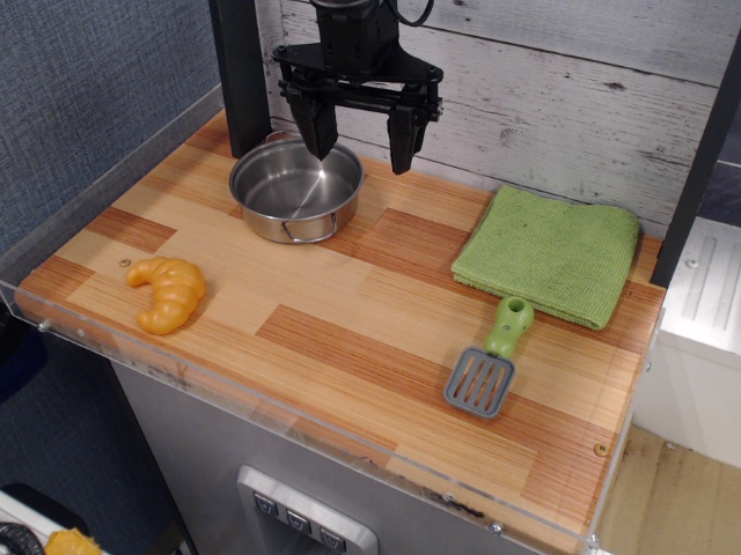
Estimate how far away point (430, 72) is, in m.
0.381
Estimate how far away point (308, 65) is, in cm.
39.6
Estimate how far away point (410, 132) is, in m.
0.397
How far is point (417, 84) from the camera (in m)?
0.393
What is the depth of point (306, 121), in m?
0.422
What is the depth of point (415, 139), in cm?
40.2
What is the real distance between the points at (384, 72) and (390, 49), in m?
0.023
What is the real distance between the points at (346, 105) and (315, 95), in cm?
2.0
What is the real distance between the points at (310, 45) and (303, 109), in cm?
3.6
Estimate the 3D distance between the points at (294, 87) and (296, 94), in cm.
0.5
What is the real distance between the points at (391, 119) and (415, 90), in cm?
2.0
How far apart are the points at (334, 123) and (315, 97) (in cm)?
3.5
